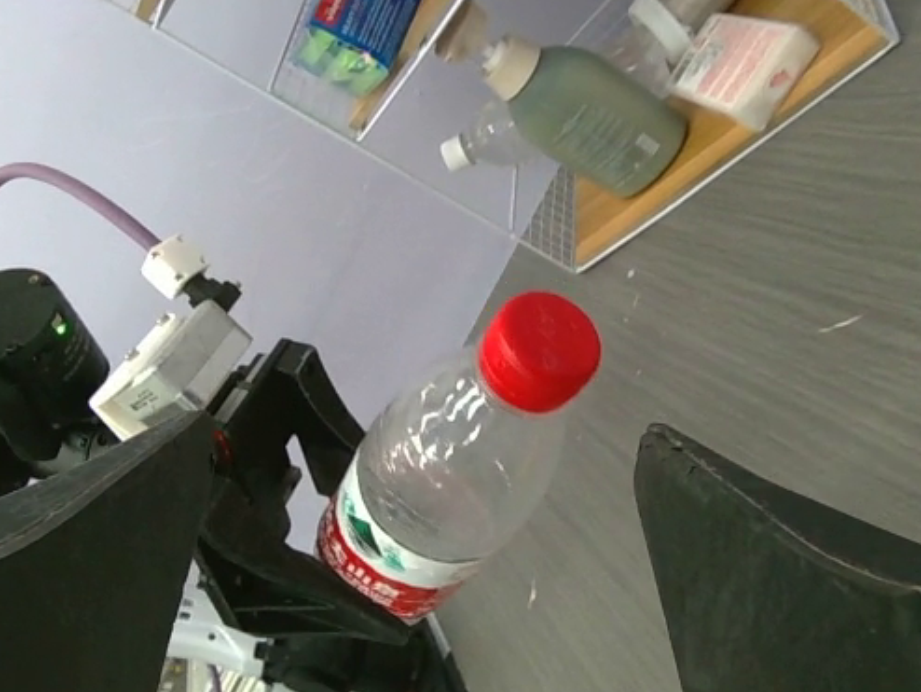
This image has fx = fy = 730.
If a vertical crop line were drawn between the label near 399,579 and the red cap near 539,346, which side, left or right, should you keep to retain the red cap near 539,346?
=> right
If the image is read out row by row starting from the top, is the label near 399,579 reached after the red cap near 539,346?
=> yes
Slicing the image top to bottom at a point between the red cap near 539,346 and the label near 399,579, would the label near 399,579 be in the left or right half?
=> left
Assuming the label near 399,579 and the red cap near 539,346 were identical in real size, which would cover more pixels, the red cap near 539,346 or the label near 399,579?
=> the red cap
